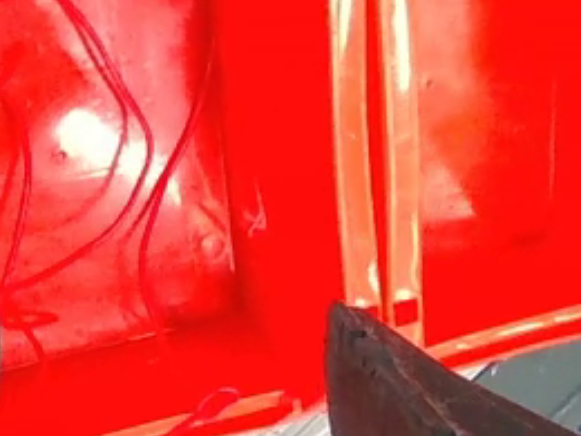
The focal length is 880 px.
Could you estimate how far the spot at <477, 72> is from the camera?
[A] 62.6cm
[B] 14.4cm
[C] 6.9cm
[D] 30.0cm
[D]
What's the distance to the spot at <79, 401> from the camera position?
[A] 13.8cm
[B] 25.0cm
[B]
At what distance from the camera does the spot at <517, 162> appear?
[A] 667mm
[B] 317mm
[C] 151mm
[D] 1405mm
[B]
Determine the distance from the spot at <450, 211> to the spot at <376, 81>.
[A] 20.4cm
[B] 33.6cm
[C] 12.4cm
[C]
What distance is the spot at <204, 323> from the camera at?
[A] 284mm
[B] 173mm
[A]
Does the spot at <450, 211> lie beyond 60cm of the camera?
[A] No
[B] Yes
[A]
